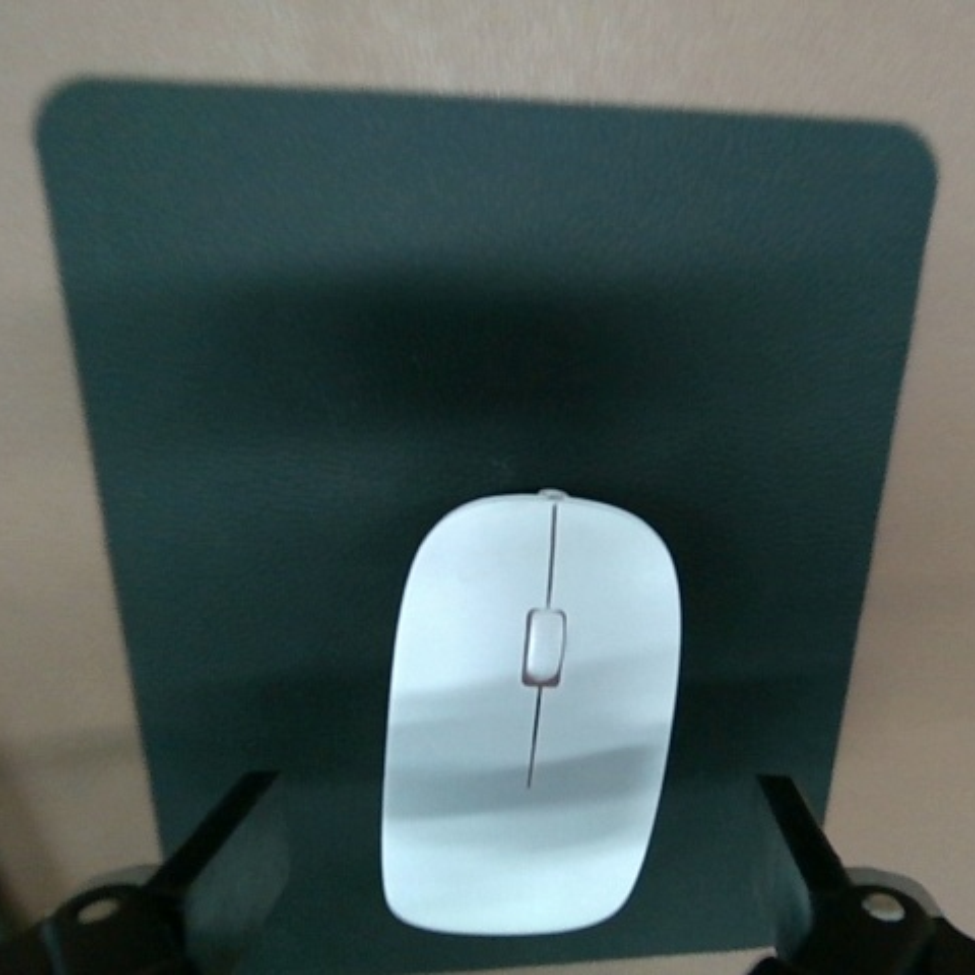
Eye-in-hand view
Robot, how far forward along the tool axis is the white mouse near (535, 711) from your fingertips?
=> 12 mm
